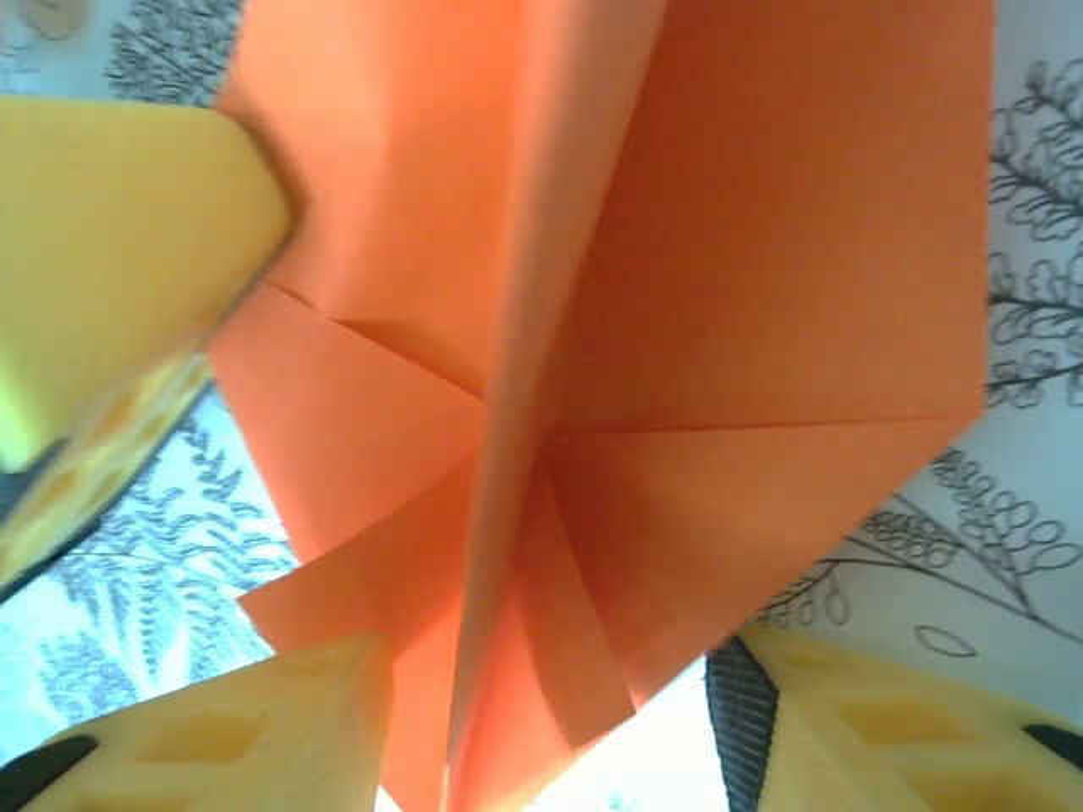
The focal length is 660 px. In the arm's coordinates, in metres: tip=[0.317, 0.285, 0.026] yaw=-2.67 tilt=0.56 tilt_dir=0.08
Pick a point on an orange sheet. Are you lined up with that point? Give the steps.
Orange sheet: at (615, 317)
Going straight down, the gripper lands at: (554, 657)
Error right in the image ≈ 0.008 m
Error up in the image ≈ 0.048 m
Image right, in the arm's axes = (cos(yaw), sin(yaw)) = (cos(-2.67), sin(-2.67)) = (-0.891, -0.454)
Image up, in the arm's axes = (-sin(yaw), cos(yaw)) = (0.454, -0.891)
Move = error right × image right + error up × image up = 0.008 × (-0.891, -0.454) + 0.048 × (0.454, -0.891) = (0.015, -0.046) m
Target = tip + move = (0.317, 0.285) + (0.015, -0.046) = (0.332, 0.239) m
Length of the move = √(0.015² + (-0.046)²) = 0.048 m
Lined up (within 0.02 m)? 0.048 ≥ 0.02, so no
